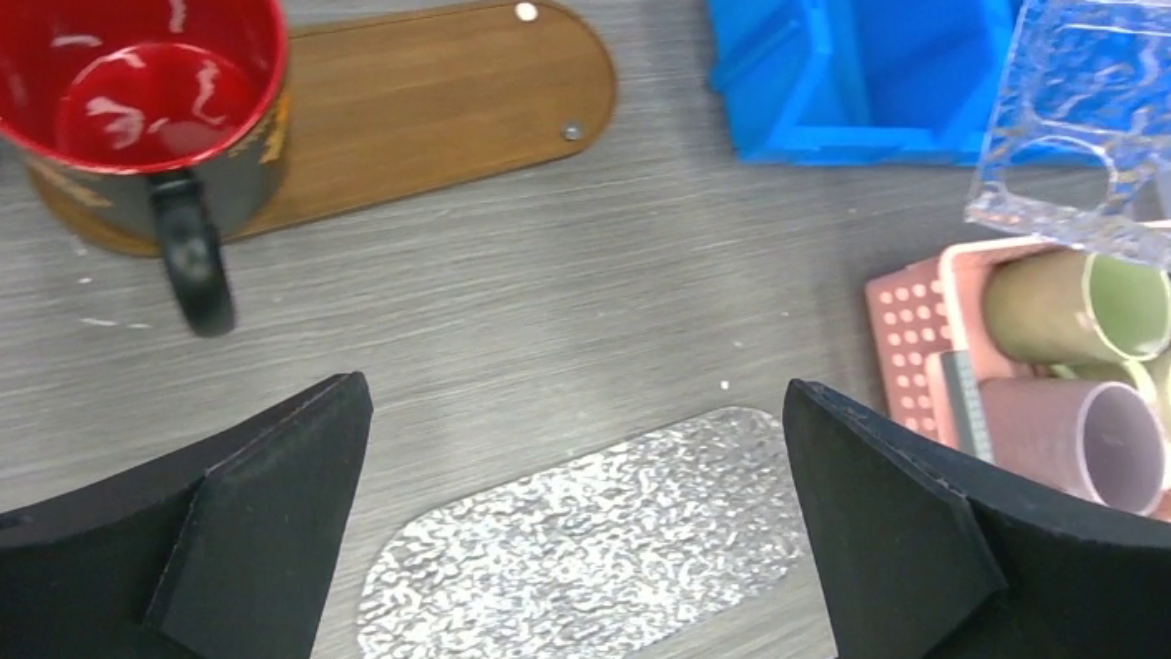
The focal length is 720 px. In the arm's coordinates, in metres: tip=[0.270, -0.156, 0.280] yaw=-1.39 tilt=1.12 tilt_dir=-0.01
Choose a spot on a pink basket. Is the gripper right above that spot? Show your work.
Pink basket: pixel (926, 299)
Where the gripper would land: (398, 430)
Gap right in the image ≈ 0.320 m
Gap up in the image ≈ 0.086 m
Image right, in the arm's axes = (cos(yaw), sin(yaw)) = (cos(-1.39), sin(-1.39)) = (0.180, -0.984)
Image up, in the arm's axes = (-sin(yaw), cos(yaw)) = (0.984, 0.180)
Move = gap right × image right + gap up × image up = 0.320 × (0.180, -0.984) + 0.086 × (0.984, 0.180) = (0.142, -0.299) m
Target = tip + move = (0.270, -0.156) + (0.142, -0.299) = (0.412, -0.455) m
Distance to move = √(0.142² + (-0.299)²) = 0.331 m
Lined up (within 0.02 m)? 0.331 ≥ 0.02, so no
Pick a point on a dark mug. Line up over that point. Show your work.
Dark mug: pixel (113, 32)
Where the gripper would land: (398, 430)
Gap right in the image ≈ -0.140 m
Gap up in the image ≈ 0.166 m
Image right, in the arm's axes = (cos(yaw), sin(yaw)) = (cos(-1.39), sin(-1.39)) = (0.180, -0.984)
Image up, in the arm's axes = (-sin(yaw), cos(yaw)) = (0.984, 0.180)
Move = gap right × image right + gap up × image up = -0.140 × (0.180, -0.984) + 0.166 × (0.984, 0.180) = (0.138, 0.168) m
Target = tip + move = (0.270, -0.156) + (0.138, 0.168) = (0.408, 0.012) m
Distance to move = √(0.138² + 0.168²) = 0.217 m
Already lined up (within 0.02 m)? 0.217 ≥ 0.02, so no
